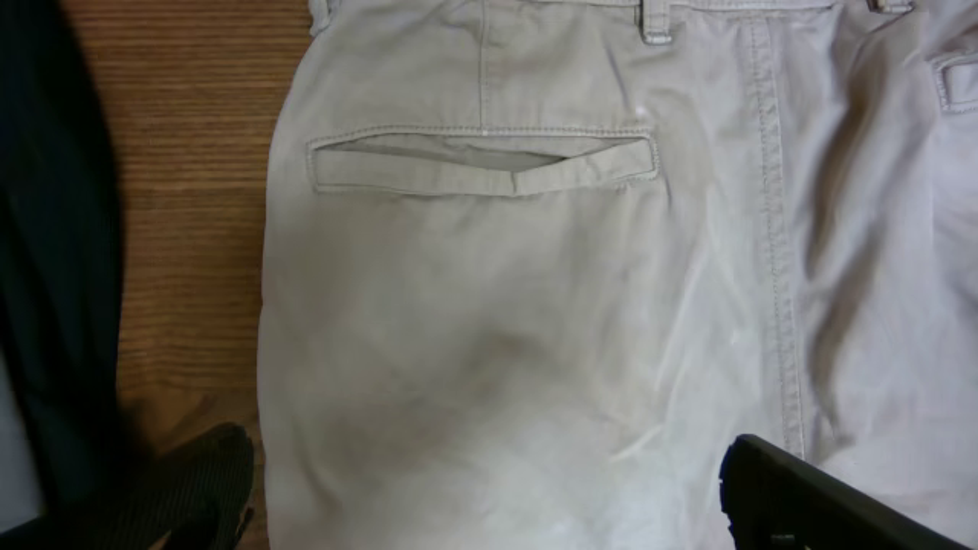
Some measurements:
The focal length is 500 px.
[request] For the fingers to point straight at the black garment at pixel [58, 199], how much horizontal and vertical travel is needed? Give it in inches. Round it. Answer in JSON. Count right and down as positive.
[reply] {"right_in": -6, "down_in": -1}
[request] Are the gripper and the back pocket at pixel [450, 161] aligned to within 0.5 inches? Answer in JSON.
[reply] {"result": false}
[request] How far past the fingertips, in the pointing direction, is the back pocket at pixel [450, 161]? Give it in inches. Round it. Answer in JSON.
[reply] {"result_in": 6}
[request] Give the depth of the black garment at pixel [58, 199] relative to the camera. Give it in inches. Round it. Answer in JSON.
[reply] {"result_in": 7}
